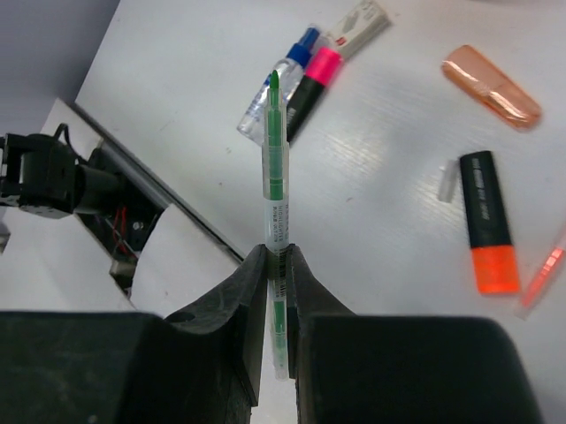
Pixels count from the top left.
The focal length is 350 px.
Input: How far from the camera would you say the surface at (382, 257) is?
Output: 29.6 centimeters
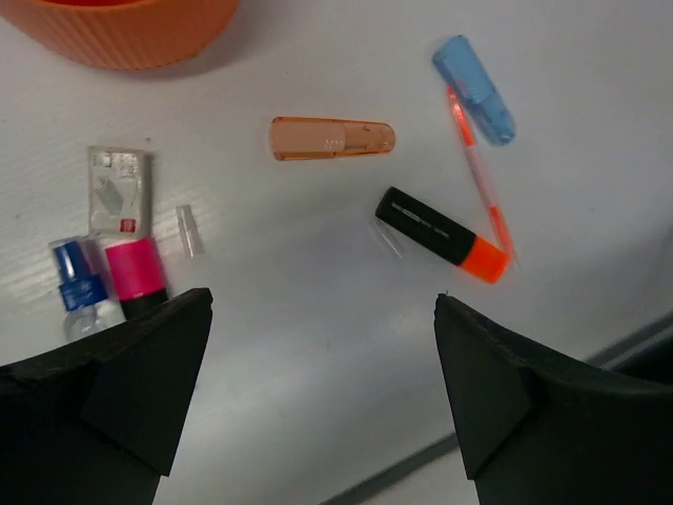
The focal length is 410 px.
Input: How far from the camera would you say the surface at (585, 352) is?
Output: 34.7 centimeters
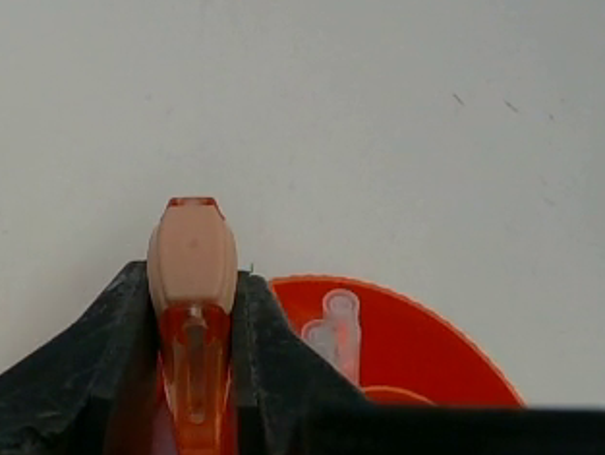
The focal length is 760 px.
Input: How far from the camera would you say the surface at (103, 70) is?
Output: 37.0 centimeters
